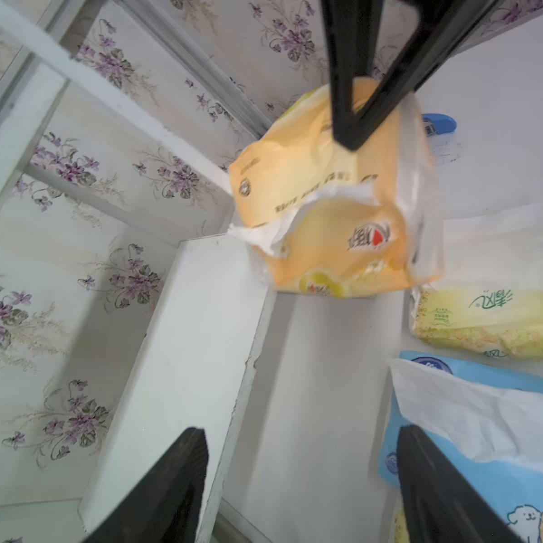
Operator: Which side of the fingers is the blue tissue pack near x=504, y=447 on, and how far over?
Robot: 12.6 cm right or so.
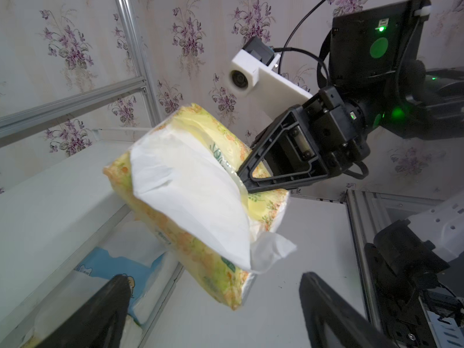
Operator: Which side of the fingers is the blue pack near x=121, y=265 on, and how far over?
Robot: 13.4 cm left or so.
